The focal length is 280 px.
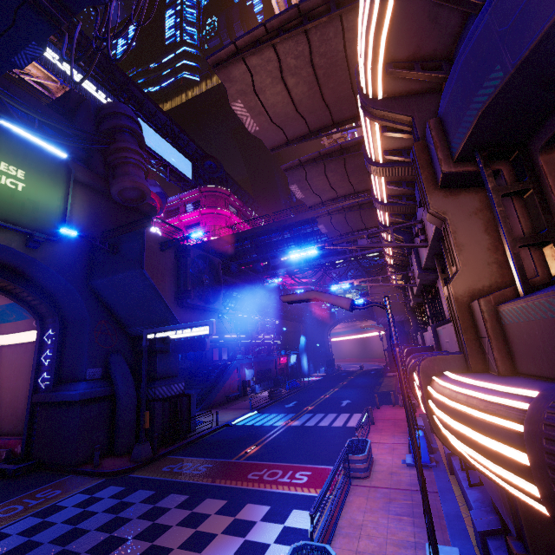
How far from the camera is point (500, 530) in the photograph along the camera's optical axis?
20.5 ft

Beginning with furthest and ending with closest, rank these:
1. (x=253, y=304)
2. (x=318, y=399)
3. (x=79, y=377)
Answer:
(x=253, y=304) → (x=318, y=399) → (x=79, y=377)

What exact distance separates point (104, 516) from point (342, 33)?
57.1ft

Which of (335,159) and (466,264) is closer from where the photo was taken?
(466,264)

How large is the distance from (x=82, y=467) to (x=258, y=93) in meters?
20.1

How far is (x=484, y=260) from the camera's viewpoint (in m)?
3.23

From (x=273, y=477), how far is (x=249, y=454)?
11.6 ft

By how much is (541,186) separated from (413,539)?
9.24m

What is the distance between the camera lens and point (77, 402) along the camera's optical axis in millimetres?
16250

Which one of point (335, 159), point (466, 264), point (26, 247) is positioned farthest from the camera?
point (26, 247)

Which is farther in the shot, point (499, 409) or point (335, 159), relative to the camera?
point (335, 159)

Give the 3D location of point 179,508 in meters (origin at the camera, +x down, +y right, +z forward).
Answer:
(8.69, -3.67, 10.43)

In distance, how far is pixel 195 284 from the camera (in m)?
19.6

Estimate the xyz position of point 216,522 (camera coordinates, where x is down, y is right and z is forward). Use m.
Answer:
(8.24, -2.06, 9.34)

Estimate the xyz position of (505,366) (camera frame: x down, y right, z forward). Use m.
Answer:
(0.85, 2.18, 2.66)

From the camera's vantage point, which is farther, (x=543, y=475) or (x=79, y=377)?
(x=79, y=377)

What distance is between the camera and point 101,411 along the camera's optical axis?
56.6 feet

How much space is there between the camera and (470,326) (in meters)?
3.13

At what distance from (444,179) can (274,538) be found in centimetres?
1040

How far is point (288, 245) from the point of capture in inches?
1264

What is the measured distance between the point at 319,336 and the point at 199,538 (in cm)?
5670

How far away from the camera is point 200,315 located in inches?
808

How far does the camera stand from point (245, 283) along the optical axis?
94.8ft
